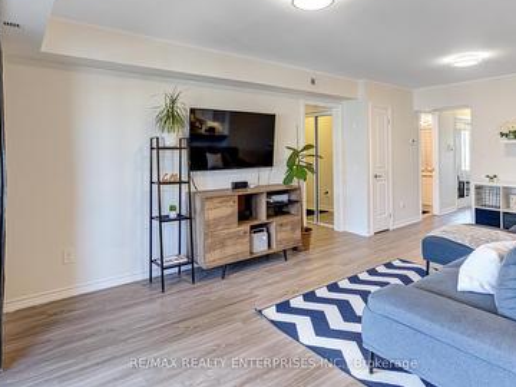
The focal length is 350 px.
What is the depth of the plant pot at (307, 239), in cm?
454.3
